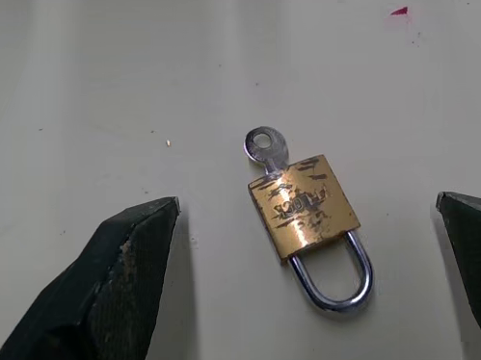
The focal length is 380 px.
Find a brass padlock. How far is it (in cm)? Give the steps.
Position in the image: (302, 205)
Edge pixels: (267, 127), (352, 310)
Size in pixels = sqrt((352 - 267)**2 + (310 - 127)**2) = 202 px
Real size ~ 5.7 cm
Distance = focal length * real size / size in pixels = 380 * 5.7 / 202 = 10.7 cm
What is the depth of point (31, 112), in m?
0.125
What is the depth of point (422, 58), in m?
0.136
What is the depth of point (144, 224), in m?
0.079
